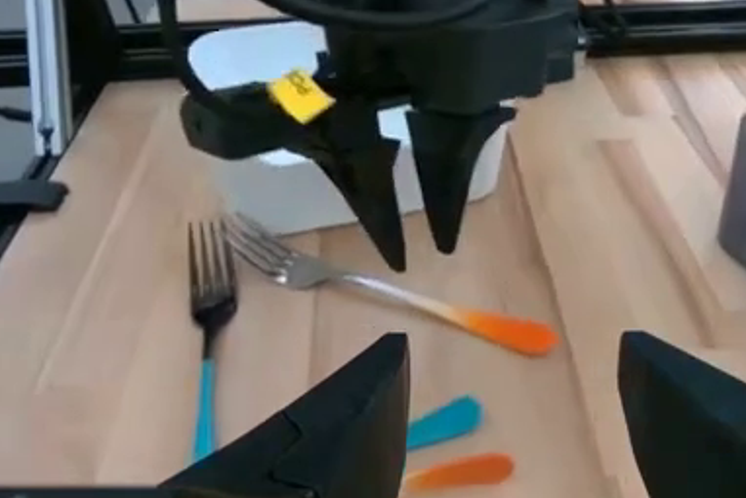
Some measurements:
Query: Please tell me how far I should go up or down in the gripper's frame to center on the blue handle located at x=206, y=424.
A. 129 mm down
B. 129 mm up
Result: A.
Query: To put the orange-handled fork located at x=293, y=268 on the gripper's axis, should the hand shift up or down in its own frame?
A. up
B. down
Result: B.
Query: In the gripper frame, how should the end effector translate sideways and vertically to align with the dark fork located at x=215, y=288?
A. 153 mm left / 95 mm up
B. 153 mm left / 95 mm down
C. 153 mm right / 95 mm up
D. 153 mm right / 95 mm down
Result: B.
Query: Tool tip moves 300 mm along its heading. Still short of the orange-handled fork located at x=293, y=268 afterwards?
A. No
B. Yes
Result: A.
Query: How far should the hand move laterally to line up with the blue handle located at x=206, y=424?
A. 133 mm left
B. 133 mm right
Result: A.
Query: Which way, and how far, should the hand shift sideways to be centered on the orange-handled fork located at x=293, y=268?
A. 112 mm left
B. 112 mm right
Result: A.
